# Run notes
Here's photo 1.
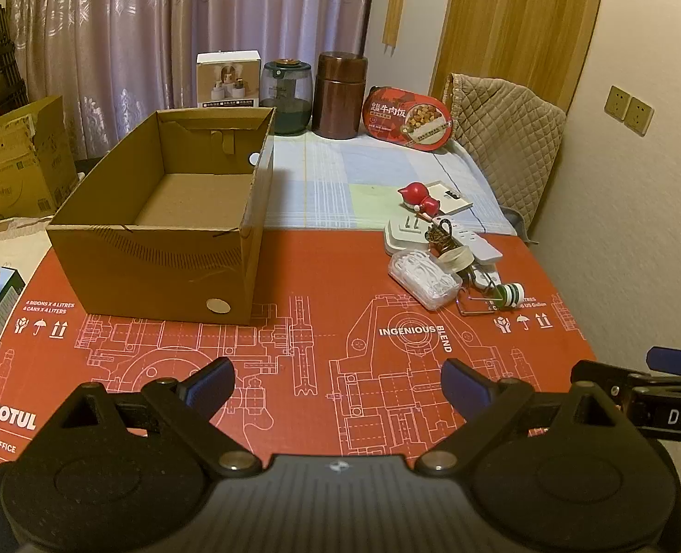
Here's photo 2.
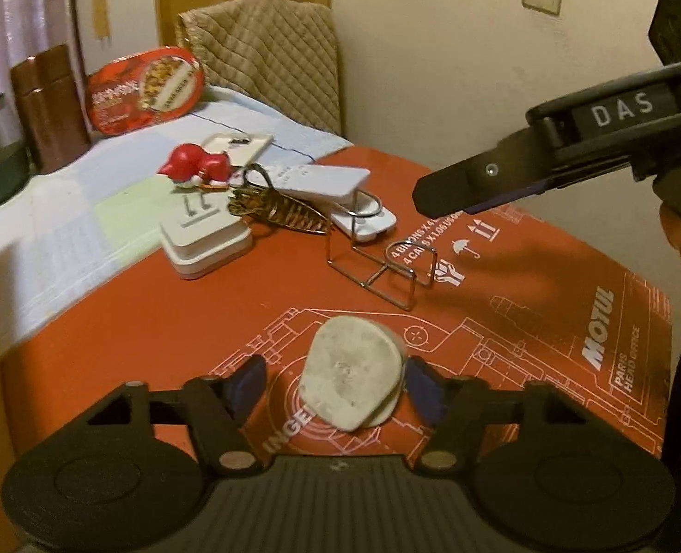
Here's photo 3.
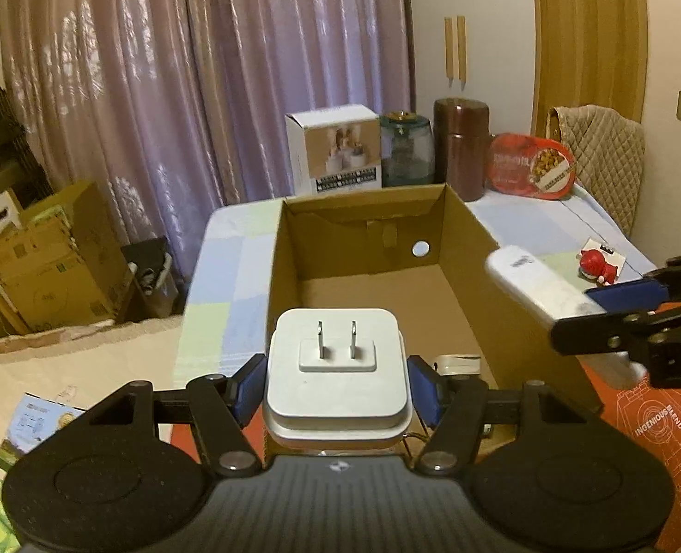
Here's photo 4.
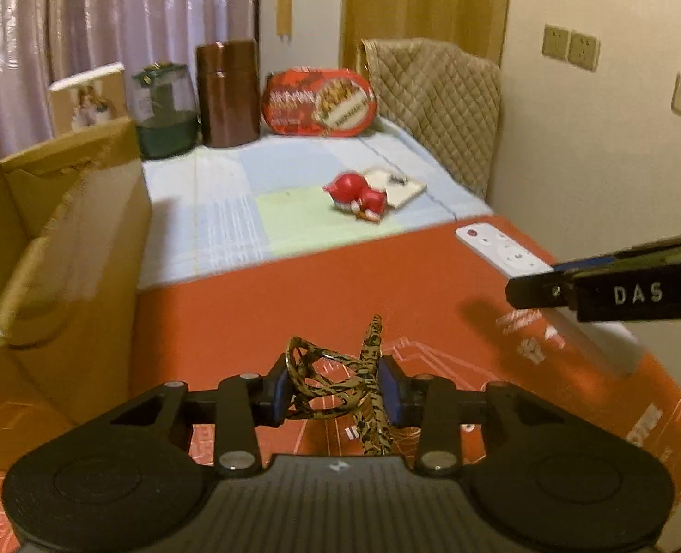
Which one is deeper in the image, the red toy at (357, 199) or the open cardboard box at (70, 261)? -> red toy
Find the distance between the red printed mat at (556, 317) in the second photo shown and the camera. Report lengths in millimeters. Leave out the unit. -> 211
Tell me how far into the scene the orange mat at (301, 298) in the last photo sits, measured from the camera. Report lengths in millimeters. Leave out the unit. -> 292
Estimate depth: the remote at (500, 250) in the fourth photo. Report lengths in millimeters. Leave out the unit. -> 209
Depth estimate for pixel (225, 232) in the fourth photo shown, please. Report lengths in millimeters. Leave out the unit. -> 363
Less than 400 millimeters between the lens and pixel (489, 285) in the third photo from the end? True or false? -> True
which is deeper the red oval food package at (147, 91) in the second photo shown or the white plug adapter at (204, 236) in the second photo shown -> red oval food package
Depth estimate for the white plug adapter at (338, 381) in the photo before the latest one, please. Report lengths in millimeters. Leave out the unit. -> 124
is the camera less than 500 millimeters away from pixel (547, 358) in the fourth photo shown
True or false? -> True
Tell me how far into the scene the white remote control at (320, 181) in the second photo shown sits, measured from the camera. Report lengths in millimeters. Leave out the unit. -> 260
